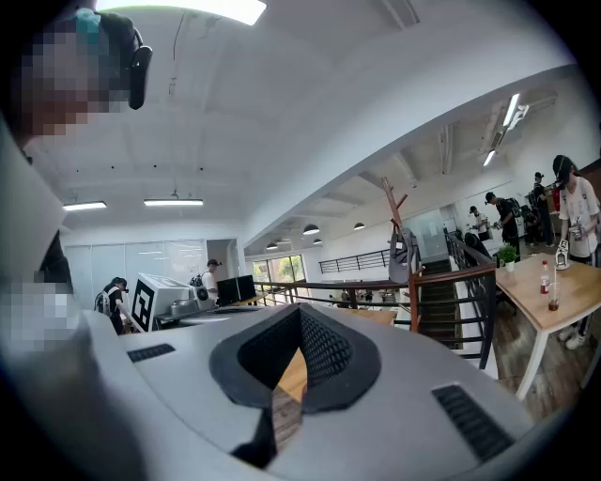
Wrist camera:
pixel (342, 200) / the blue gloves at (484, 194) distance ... can't see any blue gloves
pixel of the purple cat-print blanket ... not in frame
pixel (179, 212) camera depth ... 3.16 meters
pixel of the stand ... (411, 282)
